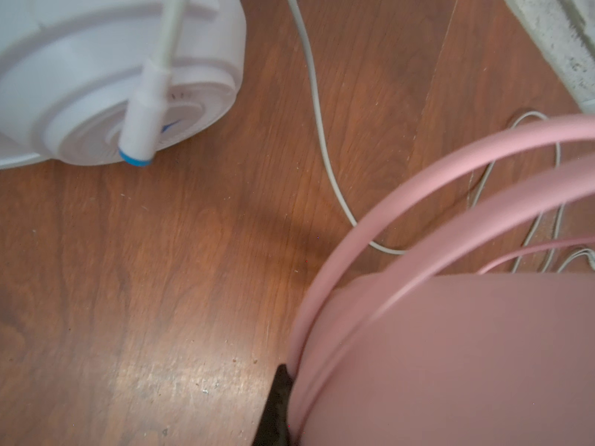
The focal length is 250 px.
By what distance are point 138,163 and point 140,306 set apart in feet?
0.368

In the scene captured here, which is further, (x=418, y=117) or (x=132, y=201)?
(x=418, y=117)

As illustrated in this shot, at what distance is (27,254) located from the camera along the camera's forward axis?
0.432ft

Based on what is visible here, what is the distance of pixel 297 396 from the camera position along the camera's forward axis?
65 millimetres

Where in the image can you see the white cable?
(318,115)

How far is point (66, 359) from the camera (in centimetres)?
14.3

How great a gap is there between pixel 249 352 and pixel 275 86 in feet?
0.601

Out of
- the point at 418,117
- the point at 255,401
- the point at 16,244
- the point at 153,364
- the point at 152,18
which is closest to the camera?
the point at 152,18

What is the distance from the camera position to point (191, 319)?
169mm

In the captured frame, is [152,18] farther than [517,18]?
No

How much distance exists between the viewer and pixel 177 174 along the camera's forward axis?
0.516 ft

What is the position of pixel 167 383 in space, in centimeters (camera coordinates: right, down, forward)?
(-8.9, 10.2, 16.7)

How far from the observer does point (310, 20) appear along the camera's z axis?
0.183 m

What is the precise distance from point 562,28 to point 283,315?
0.464 m

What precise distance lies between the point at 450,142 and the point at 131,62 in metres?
0.278

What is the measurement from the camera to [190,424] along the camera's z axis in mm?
177

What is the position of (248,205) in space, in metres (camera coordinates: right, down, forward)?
(-0.034, -0.011, 0.178)

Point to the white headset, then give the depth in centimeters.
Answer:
[61,77], 6.4 centimeters

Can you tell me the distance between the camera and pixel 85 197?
5.50 inches
